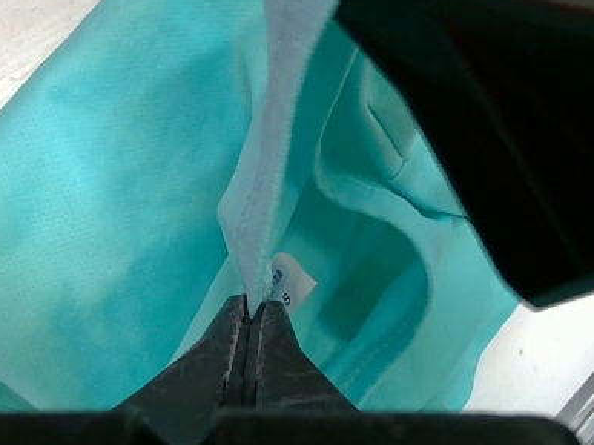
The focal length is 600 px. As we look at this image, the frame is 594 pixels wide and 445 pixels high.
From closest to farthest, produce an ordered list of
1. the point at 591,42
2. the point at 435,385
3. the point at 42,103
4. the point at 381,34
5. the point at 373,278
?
the point at 591,42
the point at 381,34
the point at 42,103
the point at 373,278
the point at 435,385

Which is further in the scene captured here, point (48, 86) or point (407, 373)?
point (407, 373)

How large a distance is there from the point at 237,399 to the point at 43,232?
0.457ft

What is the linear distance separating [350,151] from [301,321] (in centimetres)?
6.4

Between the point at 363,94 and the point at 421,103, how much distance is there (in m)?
0.065

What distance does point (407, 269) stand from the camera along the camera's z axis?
8.63 inches

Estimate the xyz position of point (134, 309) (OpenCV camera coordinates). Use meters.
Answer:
(-0.057, 0.030, 0.208)

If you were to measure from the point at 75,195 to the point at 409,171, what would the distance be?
0.114 m

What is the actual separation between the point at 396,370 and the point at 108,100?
14.4cm

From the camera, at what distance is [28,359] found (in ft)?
0.624

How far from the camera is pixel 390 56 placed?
11.8 cm

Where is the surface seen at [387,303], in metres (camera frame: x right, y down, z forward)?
(0.034, 0.030, 0.224)

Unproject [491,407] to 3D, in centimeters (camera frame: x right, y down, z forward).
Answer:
(9.3, 8.8, 28.5)

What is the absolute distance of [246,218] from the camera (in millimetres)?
137

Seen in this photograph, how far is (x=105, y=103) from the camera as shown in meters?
0.209

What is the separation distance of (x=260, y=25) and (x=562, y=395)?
0.761ft

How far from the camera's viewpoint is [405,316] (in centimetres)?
22.4

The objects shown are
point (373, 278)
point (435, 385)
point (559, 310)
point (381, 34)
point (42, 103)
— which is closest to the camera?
point (381, 34)

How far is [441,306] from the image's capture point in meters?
0.235

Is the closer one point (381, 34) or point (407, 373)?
point (381, 34)

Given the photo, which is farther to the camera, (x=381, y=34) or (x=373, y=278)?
(x=373, y=278)

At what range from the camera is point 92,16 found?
0.210 metres

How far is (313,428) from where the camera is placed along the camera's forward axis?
3.4 cm
